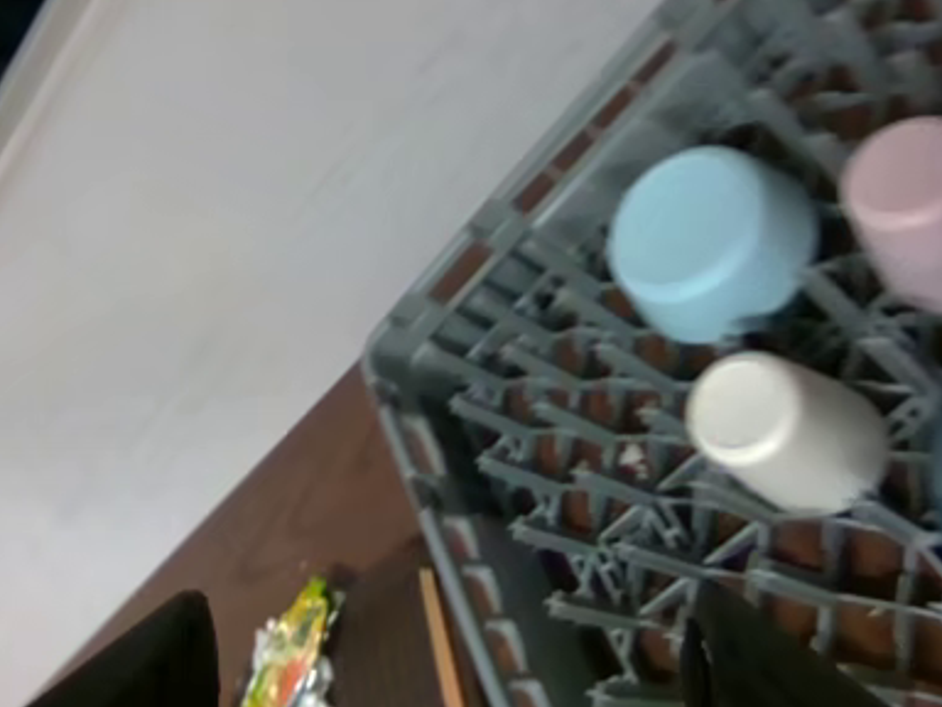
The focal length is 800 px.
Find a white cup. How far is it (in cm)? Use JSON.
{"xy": [791, 430], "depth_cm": 36.0}
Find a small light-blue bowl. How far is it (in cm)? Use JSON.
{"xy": [715, 234], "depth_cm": 43.3}
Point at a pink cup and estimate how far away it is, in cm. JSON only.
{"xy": [938, 202], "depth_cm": 34.3}
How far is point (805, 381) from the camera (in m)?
0.368
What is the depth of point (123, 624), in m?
0.981
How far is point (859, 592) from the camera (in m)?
0.407
